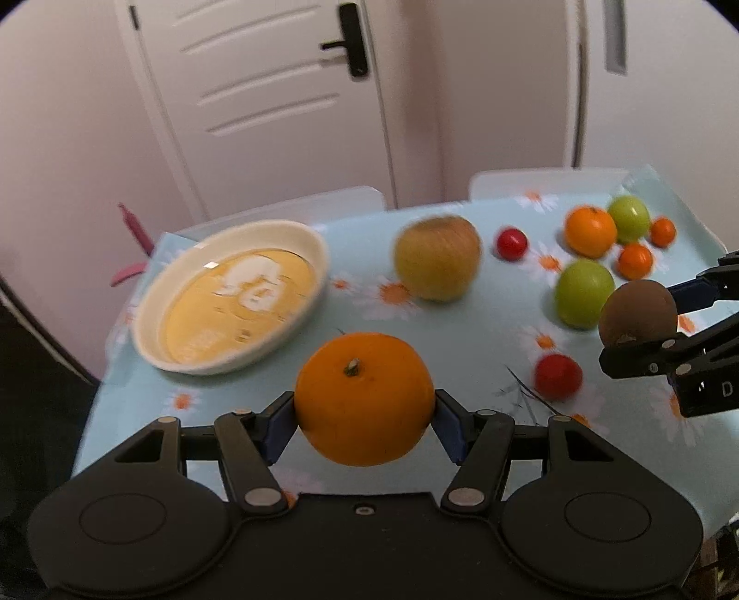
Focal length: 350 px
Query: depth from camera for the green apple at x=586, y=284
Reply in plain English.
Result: Measured from the camera, the green apple at x=586, y=284 is 21.7 centimetres away.
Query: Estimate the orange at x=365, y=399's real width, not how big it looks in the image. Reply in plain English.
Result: The span of the orange at x=365, y=399 from edge to edge is 5.4 centimetres.
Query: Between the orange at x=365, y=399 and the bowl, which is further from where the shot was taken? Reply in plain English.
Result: Between the orange at x=365, y=399 and the bowl, the one that lies farther from the camera is the bowl.
